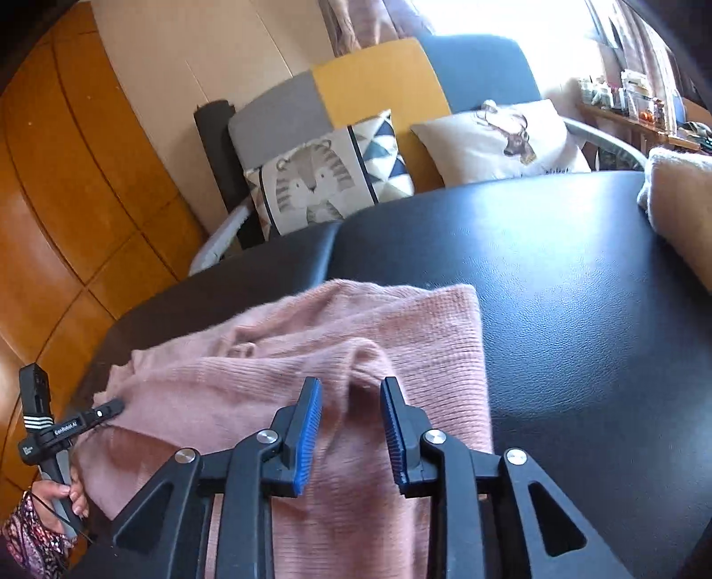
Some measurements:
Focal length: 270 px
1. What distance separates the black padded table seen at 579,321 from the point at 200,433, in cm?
31.4 centimetres
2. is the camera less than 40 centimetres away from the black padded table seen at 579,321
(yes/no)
yes
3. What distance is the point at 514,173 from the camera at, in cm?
58.7 centimetres
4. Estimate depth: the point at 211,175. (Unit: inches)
44.9 inches
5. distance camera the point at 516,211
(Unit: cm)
29.5 centimetres
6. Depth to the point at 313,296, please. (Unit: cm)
25.5 centimetres
